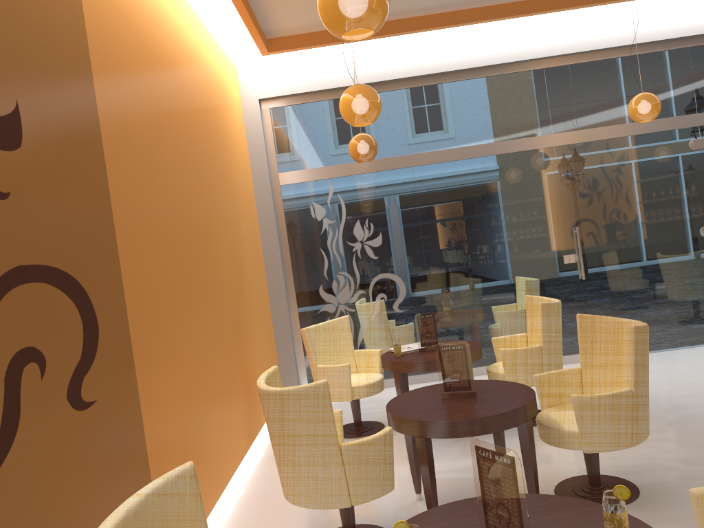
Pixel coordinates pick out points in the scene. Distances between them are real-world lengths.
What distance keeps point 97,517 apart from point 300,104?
5.44m

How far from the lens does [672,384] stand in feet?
18.5

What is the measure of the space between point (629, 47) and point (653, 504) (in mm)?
5388

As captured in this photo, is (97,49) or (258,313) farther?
(258,313)

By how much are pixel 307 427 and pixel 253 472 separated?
2.06m

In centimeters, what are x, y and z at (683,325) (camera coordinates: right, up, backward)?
(380, -70, -698)

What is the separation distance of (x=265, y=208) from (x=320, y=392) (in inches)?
169

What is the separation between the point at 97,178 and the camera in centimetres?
289

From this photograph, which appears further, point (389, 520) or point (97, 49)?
point (389, 520)

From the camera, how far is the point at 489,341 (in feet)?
23.1

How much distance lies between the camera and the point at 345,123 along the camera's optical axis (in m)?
7.04

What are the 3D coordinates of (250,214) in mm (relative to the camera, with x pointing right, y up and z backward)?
(-1099, 540, -6610)

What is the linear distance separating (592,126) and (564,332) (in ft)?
7.79

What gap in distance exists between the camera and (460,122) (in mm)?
6999

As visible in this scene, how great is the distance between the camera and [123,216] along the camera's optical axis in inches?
123

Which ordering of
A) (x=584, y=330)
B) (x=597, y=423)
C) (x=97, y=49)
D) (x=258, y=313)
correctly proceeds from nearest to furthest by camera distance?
(x=97, y=49) → (x=597, y=423) → (x=584, y=330) → (x=258, y=313)

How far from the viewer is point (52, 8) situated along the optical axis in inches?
105

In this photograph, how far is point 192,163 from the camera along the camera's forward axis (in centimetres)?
458

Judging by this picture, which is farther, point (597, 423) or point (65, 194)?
point (597, 423)

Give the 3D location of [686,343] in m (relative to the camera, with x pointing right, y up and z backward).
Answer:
(3.83, -0.91, -6.98)

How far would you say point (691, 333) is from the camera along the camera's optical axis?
22.9 feet

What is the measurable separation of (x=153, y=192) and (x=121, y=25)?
956mm

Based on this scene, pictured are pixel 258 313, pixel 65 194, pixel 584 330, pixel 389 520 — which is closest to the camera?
pixel 65 194
